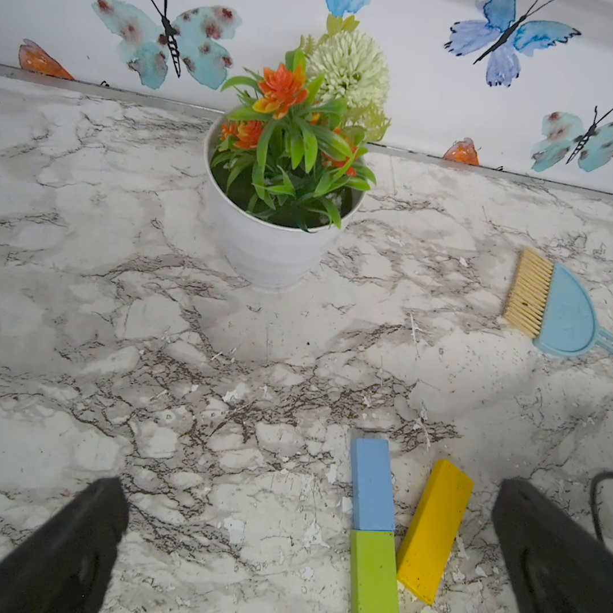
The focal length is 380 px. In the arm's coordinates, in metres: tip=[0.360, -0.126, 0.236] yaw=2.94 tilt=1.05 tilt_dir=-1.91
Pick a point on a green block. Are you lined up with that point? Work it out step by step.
Green block: at (375, 590)
Going straight down, the gripper lands at: (232, 522)
Gap right in the picture: about 0.100 m
Gap up in the picture: about -0.039 m
Picture right, in the arm's axes = (cos(yaw), sin(yaw)) = (cos(2.94), sin(2.94)) = (-0.980, 0.200)
Picture up, in the arm's axes = (-sin(yaw), cos(yaw)) = (-0.200, -0.980)
Move = gap right * picture right + gap up * picture up = 0.100 * (-0.980, 0.200) + (-0.039) * (-0.200, -0.980) = (-0.090, 0.058) m
Goal = tip + move = (0.360, -0.126) + (-0.090, 0.058) = (0.270, -0.068) m
Distance to move = sqrt((-0.090)^2 + 0.058^2) = 0.107 m
Lined up (within 0.02 m)? 0.107 >= 0.02, so no
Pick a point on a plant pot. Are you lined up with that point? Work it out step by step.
Plant pot: at (272, 254)
Going straight down, the gripper lands at: (232, 522)
Gap right in the picture: about 0.008 m
Gap up in the picture: about 0.163 m
Picture right, in the arm's axes = (cos(yaw), sin(yaw)) = (cos(2.94), sin(2.94)) = (-0.980, 0.200)
Picture up, in the arm's axes = (-sin(yaw), cos(yaw)) = (-0.200, -0.980)
Move = gap right * picture right + gap up * picture up = 0.008 * (-0.980, 0.200) + 0.163 * (-0.200, -0.980) = (-0.040, -0.158) m
Goal = tip + move = (0.360, -0.126) + (-0.040, -0.158) = (0.320, -0.284) m
Distance to move = sqrt((-0.040)^2 + (-0.158)^2) = 0.163 m
Lined up (within 0.02 m)? 0.163 >= 0.02, so no
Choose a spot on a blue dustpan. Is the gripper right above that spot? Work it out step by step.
Blue dustpan: at (573, 330)
Going straight down, the gripper lands at: (232, 522)
Gap right in the picture: about 0.355 m
Gap up in the picture: about 0.172 m
Picture right, in the arm's axes = (cos(yaw), sin(yaw)) = (cos(2.94), sin(2.94)) = (-0.980, 0.200)
Picture up, in the arm's axes = (-sin(yaw), cos(yaw)) = (-0.200, -0.980)
Move = gap right * picture right + gap up * picture up = 0.355 * (-0.980, 0.200) + 0.172 * (-0.200, -0.980) = (-0.382, -0.098) m
Goal = tip + move = (0.360, -0.126) + (-0.382, -0.098) = (-0.022, -0.224) m
Distance to move = sqrt((-0.382)^2 + (-0.098)^2) = 0.394 m
Lined up (within 0.02 m)? 0.394 >= 0.02, so no
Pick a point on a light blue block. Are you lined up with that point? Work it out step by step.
Light blue block: at (371, 461)
Going straight down, the gripper lands at: (232, 522)
Gap right in the picture: about 0.103 m
Gap up in the picture: about 0.038 m
Picture right, in the arm's axes = (cos(yaw), sin(yaw)) = (cos(2.94), sin(2.94)) = (-0.980, 0.200)
Picture up, in the arm's axes = (-sin(yaw), cos(yaw)) = (-0.200, -0.980)
Move = gap right * picture right + gap up * picture up = 0.103 * (-0.980, 0.200) + 0.038 * (-0.200, -0.980) = (-0.109, -0.017) m
Goal = tip + move = (0.360, -0.126) + (-0.109, -0.017) = (0.251, -0.143) m
Distance to move = sqrt((-0.109)^2 + (-0.017)^2) = 0.110 m
Lined up (within 0.02 m)? 0.110 >= 0.02, so no
